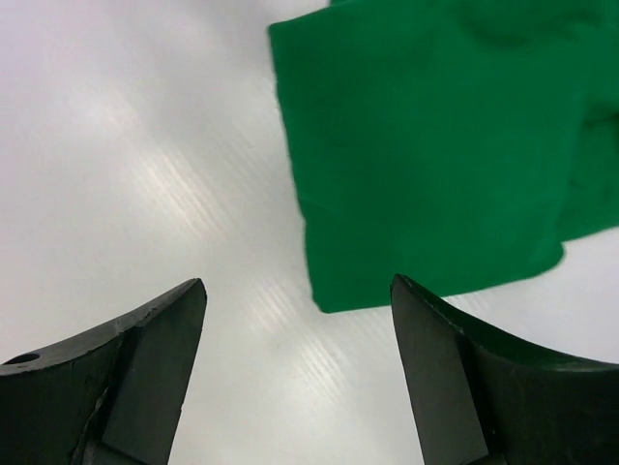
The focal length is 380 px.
How far does the TCP still need to travel forward to reach the level of the green t-shirt @ (435, 145)? Measure in centimetres. Roughly is fine. Format: JSON
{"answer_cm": 11}

Does the ray from the fingers go within 4 cm of the green t-shirt @ (435, 145)? Format: JSON
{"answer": false}

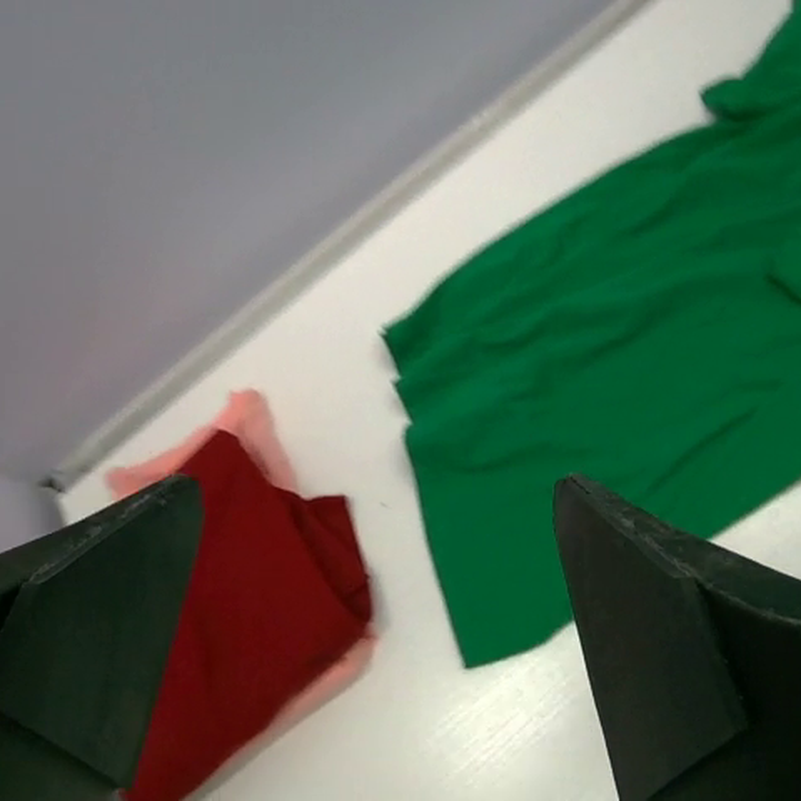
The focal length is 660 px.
How far does the TCP still need to travel forward to reach the level of the green shirt @ (659, 351)? Measure in centimetres. Roughly is fine. Format: JSON
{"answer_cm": 28}

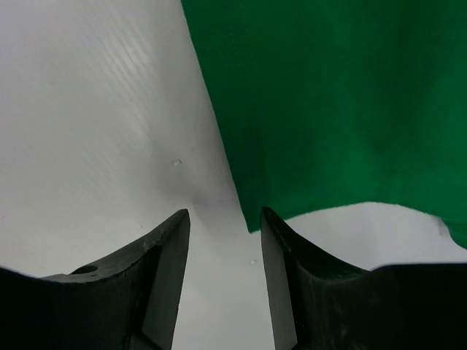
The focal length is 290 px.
How far does the TCP still need to travel forward to reach the level of the green t-shirt @ (328, 95)? Measure in centimetres. Roughly is fine. Format: JSON
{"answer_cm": 3}

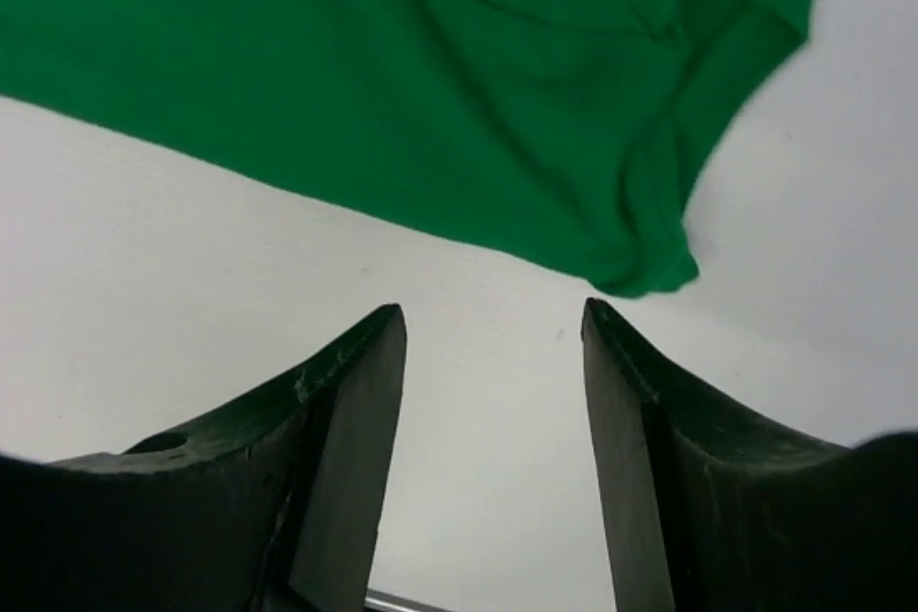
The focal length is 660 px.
How far does the TCP still need to travel forward to reach the level of the green cloth @ (398, 7)? Measure in centimetres. Roughly is fine. Format: JSON
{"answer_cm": 12}

